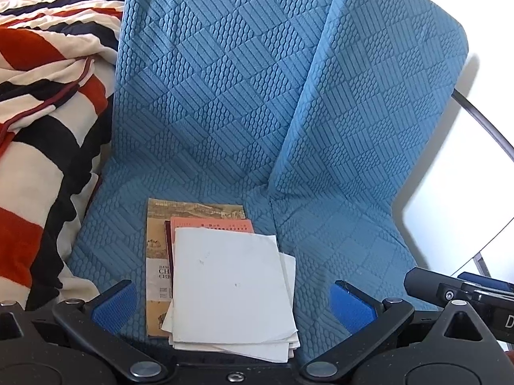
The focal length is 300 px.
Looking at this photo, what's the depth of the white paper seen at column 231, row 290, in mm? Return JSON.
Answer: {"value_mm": 418}
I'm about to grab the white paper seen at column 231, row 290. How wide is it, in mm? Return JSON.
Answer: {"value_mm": 168}
